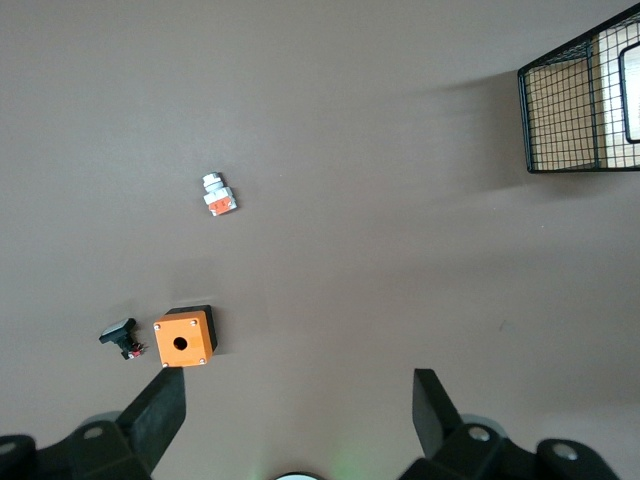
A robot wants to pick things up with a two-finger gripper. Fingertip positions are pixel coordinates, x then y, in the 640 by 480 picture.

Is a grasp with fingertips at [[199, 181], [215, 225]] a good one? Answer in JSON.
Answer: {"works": false, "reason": "slips"}

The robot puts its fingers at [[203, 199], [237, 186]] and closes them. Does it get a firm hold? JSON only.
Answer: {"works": true}

